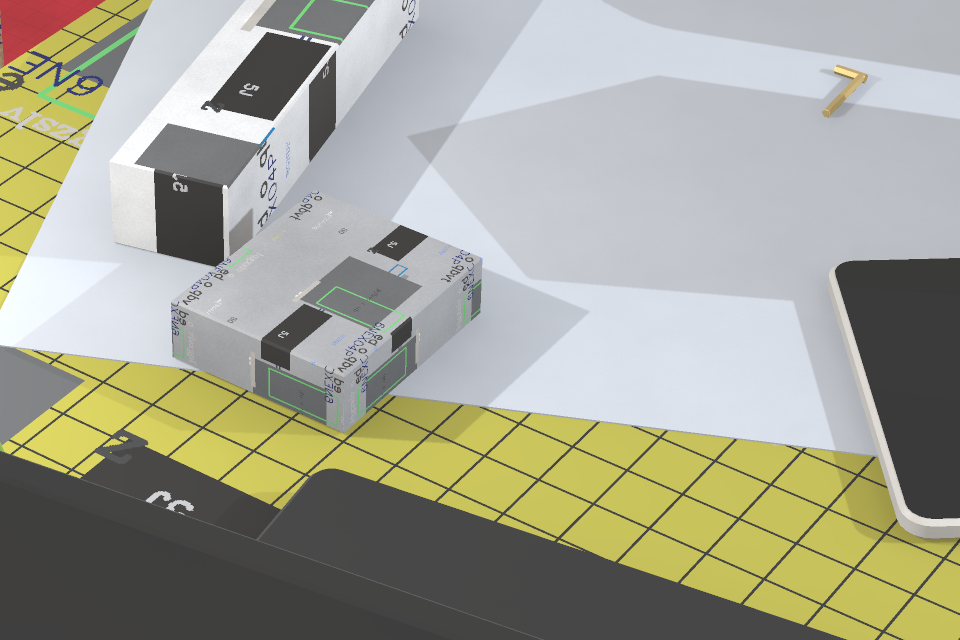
### Do you know how wide the box at (327, 309) is?
[A] 330mm
[B] 205mm
[C] 79mm
[D] 127mm
C

### Now find how far the box at (327, 309) is from the hex key at (848, 90).
[A] 269mm
[B] 429mm
A

